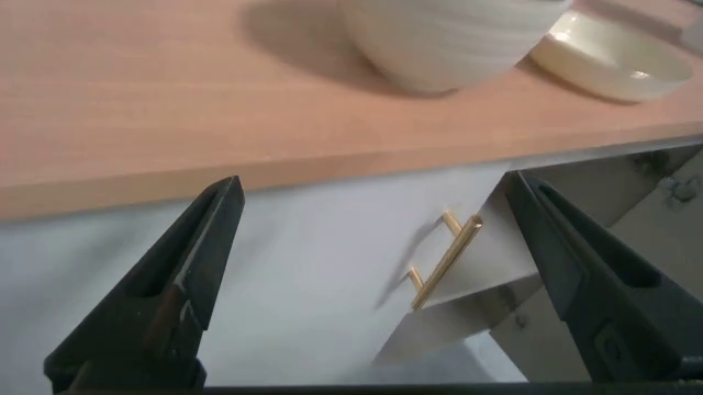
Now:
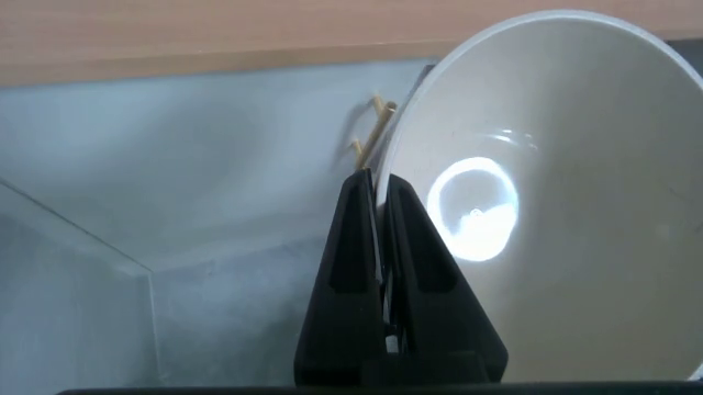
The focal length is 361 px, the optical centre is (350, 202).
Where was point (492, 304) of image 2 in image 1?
out of view
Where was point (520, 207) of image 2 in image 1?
out of view
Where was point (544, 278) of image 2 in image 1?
out of view
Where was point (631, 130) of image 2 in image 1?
out of view
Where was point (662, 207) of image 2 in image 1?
out of view
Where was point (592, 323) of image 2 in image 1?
out of view
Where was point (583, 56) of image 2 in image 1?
out of view
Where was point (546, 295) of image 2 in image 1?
out of view
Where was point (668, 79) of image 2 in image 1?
out of view
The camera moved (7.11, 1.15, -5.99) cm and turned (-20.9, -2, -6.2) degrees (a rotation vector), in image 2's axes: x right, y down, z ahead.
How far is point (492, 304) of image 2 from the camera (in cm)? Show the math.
Match in image 1: out of view, so can't triangulate
Estimated depth ≈ 16.9 cm
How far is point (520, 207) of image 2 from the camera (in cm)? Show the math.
Match in image 1: out of view, so can't triangulate
Estimated depth ≈ 17.6 cm
